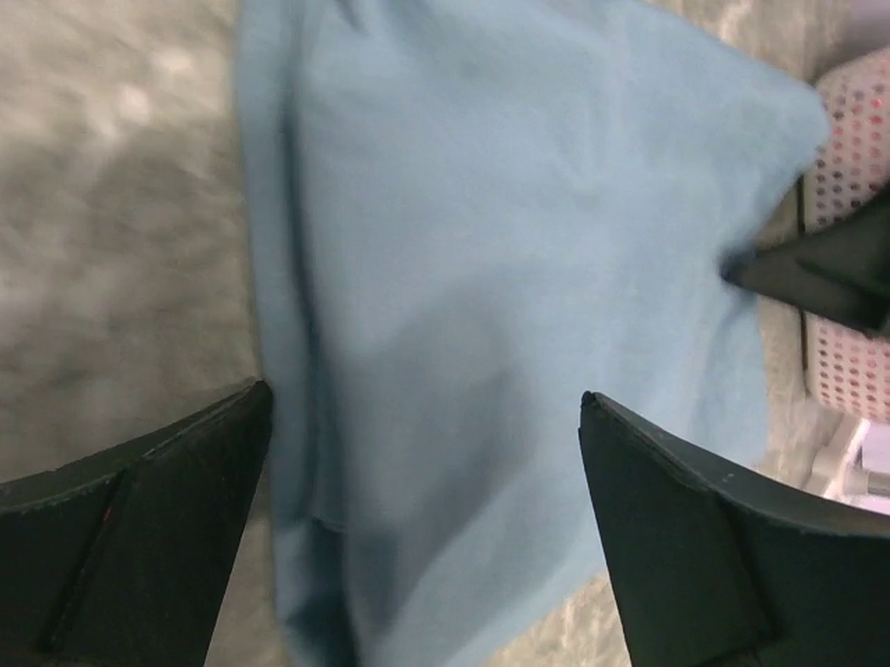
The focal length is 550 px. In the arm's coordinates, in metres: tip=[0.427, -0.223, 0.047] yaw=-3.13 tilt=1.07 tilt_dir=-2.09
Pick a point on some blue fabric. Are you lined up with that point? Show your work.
Blue fabric: pixel (502, 191)
Going straight down, the gripper lands at: (400, 397)
Offset right in the picture ≈ 0.047 m
Offset up in the picture ≈ 0.067 m
Picture right, in the arm's axes = (cos(yaw), sin(yaw)) = (cos(-3.13), sin(-3.13)) = (-1.000, -0.012)
Picture up, in the arm's axes = (-sin(yaw), cos(yaw)) = (0.012, -1.000)
Move = offset right · picture right + offset up · picture up = 0.047 · (-1.000, -0.012) + 0.067 · (0.012, -1.000) = (-0.046, -0.068) m
Goal = tip + move = (0.427, -0.223) + (-0.046, -0.068) = (0.381, -0.291) m
Distance to move = √((-0.046)² + (-0.068)²) = 0.082 m
Lined up (within 0.02 m)? 0.082 ≥ 0.02, so no
